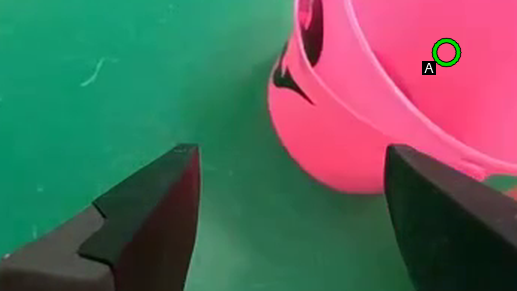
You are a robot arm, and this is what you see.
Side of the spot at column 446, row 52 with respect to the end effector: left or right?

right

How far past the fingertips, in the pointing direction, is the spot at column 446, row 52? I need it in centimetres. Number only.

20.1

